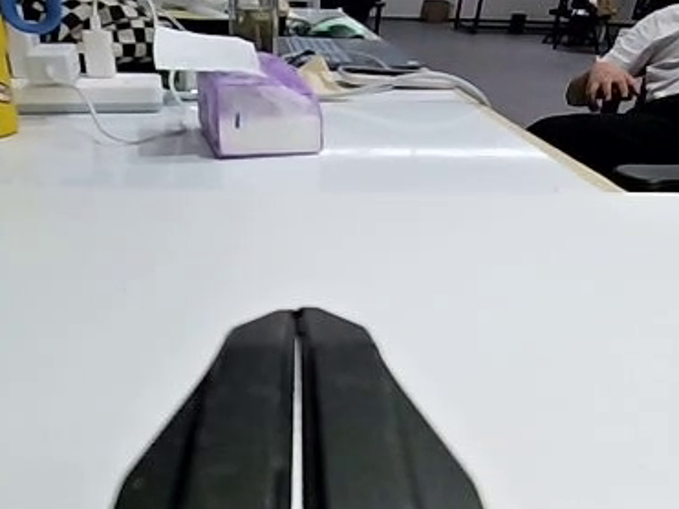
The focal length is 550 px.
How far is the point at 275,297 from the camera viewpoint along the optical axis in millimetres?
274

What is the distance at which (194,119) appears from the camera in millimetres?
605

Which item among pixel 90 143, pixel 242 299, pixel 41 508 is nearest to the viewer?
pixel 41 508

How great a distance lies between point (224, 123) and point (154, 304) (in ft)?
0.840

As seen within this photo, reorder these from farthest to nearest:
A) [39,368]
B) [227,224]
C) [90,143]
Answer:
[90,143] → [227,224] → [39,368]

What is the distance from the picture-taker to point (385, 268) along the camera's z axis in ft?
1.026

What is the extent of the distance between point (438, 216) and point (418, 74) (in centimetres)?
53.5

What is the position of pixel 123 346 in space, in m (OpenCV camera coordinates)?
(-0.092, 0.039, 0.226)

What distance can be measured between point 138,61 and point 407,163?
1.417 feet

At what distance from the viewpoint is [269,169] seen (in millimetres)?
465

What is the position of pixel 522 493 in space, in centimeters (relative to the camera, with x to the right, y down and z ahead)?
(5.8, 7.6, 17.7)

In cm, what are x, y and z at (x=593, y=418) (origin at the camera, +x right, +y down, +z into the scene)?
(9.3, 6.1, 21.2)

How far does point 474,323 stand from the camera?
0.267 meters

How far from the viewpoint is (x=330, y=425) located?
67 mm

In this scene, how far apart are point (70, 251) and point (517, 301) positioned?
24.2 centimetres

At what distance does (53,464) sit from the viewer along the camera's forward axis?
0.166 metres

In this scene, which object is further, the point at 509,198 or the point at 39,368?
the point at 509,198

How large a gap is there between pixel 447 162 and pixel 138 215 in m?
0.274

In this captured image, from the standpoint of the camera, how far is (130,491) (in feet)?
0.197

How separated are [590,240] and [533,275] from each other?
7.0 cm

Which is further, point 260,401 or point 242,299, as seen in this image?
point 242,299

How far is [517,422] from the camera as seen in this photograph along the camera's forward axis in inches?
8.13

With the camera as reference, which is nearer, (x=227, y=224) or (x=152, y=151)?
(x=227, y=224)
